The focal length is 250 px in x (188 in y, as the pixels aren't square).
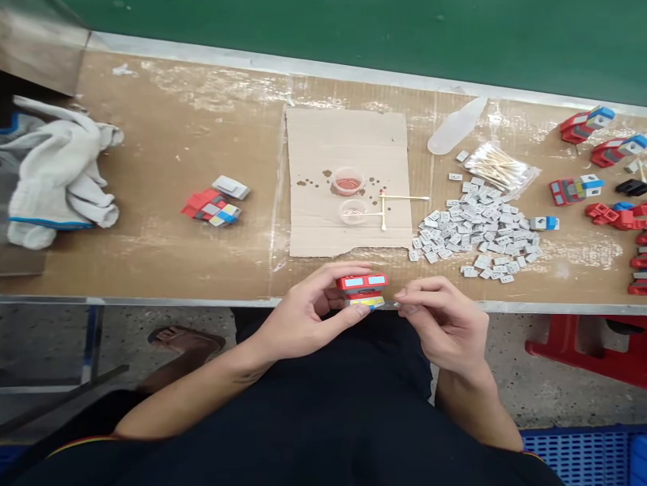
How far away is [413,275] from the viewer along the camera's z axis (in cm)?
31.1

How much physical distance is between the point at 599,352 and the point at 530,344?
1.543 feet

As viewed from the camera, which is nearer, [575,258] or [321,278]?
[321,278]

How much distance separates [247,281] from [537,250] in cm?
39.6

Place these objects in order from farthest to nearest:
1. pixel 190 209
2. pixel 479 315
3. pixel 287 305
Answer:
pixel 190 209 > pixel 287 305 > pixel 479 315

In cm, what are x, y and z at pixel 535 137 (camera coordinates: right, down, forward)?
(30.8, -20.4, 33.1)

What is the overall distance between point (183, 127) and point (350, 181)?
0.734 ft

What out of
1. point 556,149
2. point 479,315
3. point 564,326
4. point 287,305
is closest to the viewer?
point 479,315

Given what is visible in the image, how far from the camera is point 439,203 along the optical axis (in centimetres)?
32.1

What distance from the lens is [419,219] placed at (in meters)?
0.317

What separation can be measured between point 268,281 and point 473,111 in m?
0.343

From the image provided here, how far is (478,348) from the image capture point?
0.195 meters

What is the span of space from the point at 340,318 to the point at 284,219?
0.588ft

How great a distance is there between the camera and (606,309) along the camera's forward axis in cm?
31.1

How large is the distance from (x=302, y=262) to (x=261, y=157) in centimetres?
18.3

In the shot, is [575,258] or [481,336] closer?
[481,336]

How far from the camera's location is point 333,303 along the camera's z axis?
0.267 m

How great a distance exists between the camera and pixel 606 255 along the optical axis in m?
0.315

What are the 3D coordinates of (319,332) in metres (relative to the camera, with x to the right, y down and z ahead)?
(-0.003, 0.101, 0.208)

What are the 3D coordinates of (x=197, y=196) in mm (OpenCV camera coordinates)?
(-134, -66, 297)

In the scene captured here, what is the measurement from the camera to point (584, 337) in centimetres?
101.2

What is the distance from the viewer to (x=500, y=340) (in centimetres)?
99.1

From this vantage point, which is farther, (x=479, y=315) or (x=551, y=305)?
(x=551, y=305)
